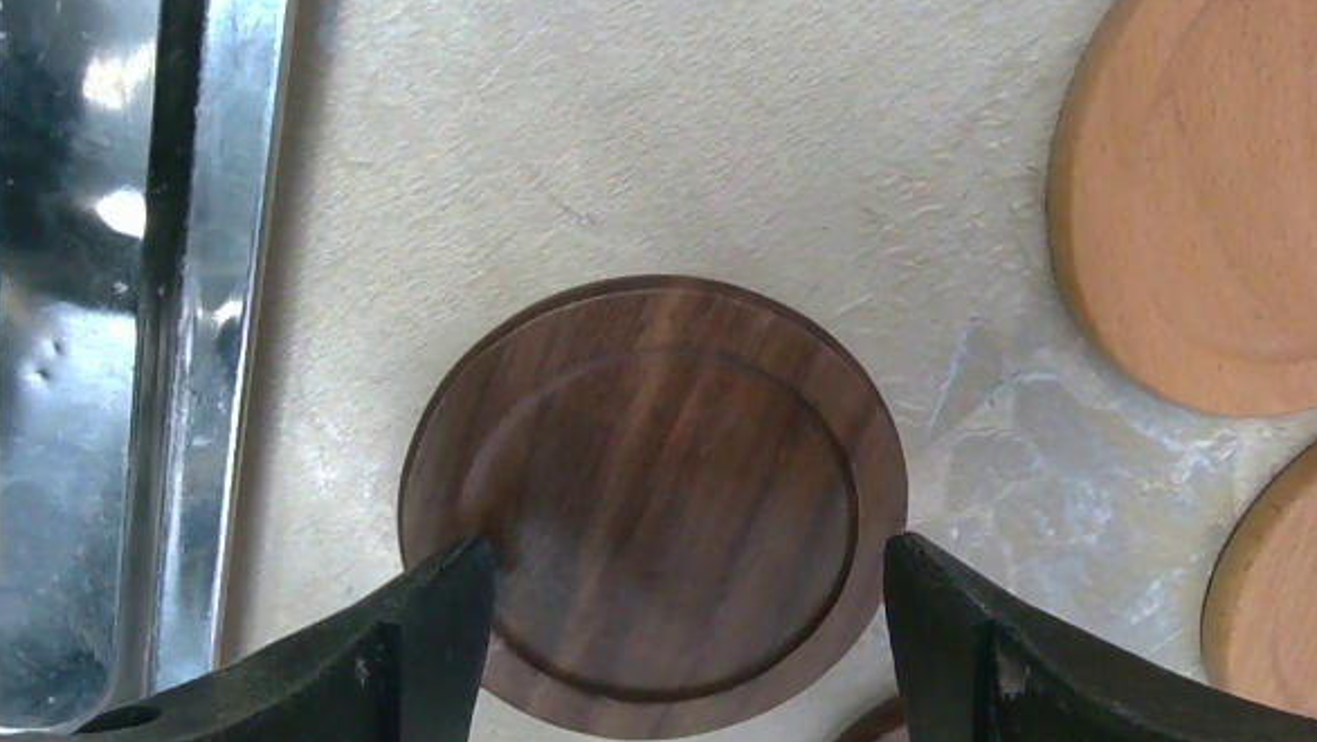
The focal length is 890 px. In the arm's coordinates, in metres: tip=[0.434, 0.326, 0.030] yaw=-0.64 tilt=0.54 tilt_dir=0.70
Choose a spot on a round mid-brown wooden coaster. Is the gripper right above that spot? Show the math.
Round mid-brown wooden coaster: pixel (675, 462)
Where the gripper would land: (683, 537)
Offset right in the picture ≈ -0.002 m
Offset up in the picture ≈ 0.014 m
Picture right, in the arm's axes = (cos(yaw), sin(yaw)) = (cos(-0.64), sin(-0.64)) = (0.802, -0.597)
Picture up, in the arm's axes = (-sin(yaw), cos(yaw)) = (0.597, 0.802)
Move = offset right * picture right + offset up * picture up = -0.002 * (0.802, -0.597) + 0.014 * (0.597, 0.802) = (0.007, 0.012) m
New position = tip + move = (0.434, 0.326) + (0.007, 0.012) = (0.441, 0.338) m
Length of the move = sqrt(0.007^2 + 0.012^2) = 0.014 m
Lined up (within 0.02 m)? 0.014 < 0.02, so yes
